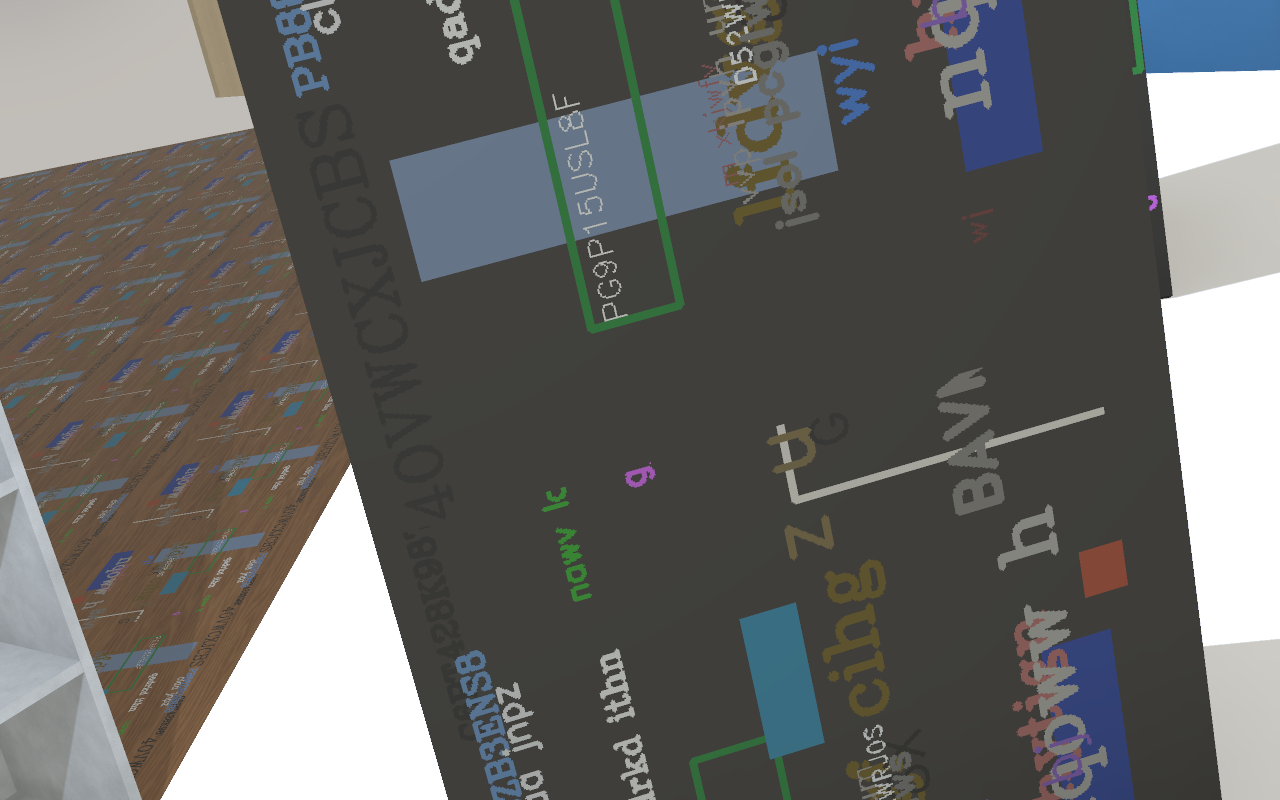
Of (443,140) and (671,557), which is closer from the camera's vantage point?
(443,140)

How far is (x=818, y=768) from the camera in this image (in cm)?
23.4

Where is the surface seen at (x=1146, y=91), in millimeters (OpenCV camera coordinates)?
(117, -72, 438)

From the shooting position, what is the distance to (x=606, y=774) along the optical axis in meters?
0.228

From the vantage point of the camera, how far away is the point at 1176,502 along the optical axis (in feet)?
0.768

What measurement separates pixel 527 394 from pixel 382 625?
0.178 metres

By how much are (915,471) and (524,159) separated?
6.1 centimetres

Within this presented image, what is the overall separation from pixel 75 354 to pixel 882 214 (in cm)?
330.8

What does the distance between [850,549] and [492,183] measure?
6.2 centimetres

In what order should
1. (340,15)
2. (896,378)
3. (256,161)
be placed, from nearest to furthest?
(340,15) → (896,378) → (256,161)

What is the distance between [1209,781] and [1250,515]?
10.7 cm

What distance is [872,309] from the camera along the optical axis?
217mm

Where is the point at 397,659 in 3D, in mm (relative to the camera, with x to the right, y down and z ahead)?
(-47, 50, 363)

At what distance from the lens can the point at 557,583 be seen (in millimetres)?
219

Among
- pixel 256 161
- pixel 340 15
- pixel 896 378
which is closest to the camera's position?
pixel 340 15

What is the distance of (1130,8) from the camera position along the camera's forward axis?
0.431 metres

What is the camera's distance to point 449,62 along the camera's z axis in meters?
0.198

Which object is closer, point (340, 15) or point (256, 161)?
point (340, 15)

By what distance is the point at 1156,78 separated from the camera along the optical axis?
658mm

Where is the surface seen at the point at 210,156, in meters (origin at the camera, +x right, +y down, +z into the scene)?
(-1.114, -0.631, 4.898)

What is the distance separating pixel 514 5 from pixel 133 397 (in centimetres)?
294.9

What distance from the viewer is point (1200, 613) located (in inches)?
12.43

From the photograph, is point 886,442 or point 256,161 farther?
point 256,161
